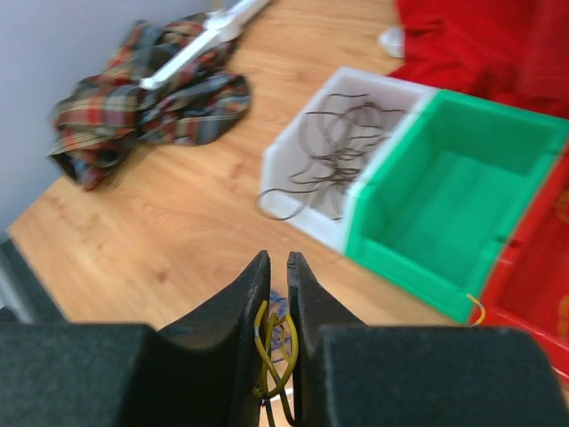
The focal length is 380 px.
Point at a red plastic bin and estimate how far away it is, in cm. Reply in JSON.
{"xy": [549, 267], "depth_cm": 32.3}
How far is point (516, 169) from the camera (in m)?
0.374
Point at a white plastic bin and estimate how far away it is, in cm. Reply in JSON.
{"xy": [397, 93], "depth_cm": 40.0}
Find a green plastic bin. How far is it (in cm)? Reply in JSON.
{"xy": [447, 195], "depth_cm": 39.3}
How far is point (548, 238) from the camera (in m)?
0.336
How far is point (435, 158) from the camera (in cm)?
40.9
